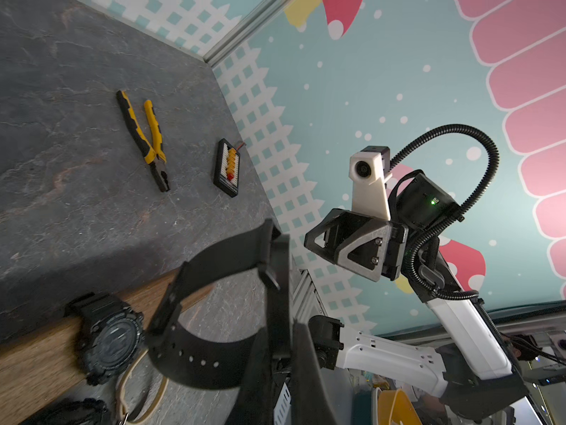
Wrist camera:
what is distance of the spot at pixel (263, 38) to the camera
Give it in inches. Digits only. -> 28.1
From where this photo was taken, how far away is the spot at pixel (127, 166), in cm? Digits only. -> 37.8
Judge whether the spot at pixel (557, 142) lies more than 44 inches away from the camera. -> No
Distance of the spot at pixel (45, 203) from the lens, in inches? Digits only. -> 10.8
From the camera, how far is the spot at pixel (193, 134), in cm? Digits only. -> 55.2
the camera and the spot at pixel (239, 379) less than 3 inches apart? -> No
